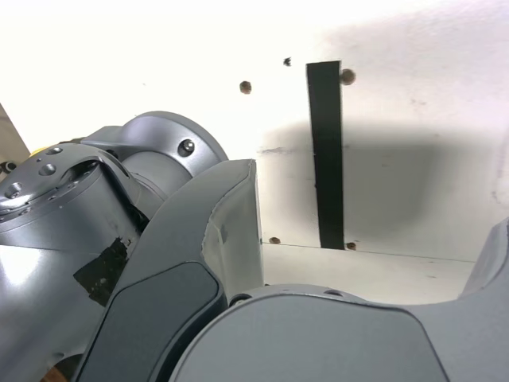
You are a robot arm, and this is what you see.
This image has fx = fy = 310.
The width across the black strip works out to 1.9 centimeters.
